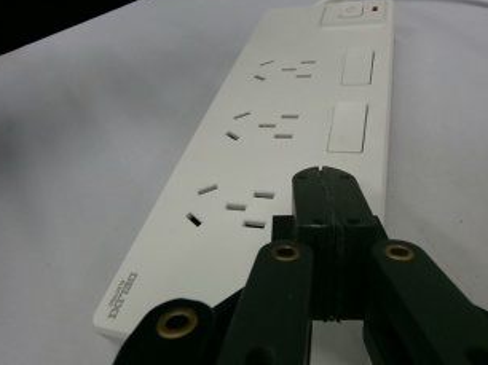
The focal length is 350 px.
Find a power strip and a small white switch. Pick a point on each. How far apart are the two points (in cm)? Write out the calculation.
Power strip: pixel (295, 118), depth ≈ 15.2 cm
Small white switch: pixel (350, 115), depth ≈ 14.5 cm
Gap in the image plane ≈ 2.3 cm
Depth gap = 15.2 - 14.5 = 0.7 cm
Distance = √(gap in the image plane² + depth gap²) = √(2.3² + 0.7²) = 2.4 cm
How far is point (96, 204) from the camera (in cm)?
17.4
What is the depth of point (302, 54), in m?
0.187
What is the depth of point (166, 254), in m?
0.117
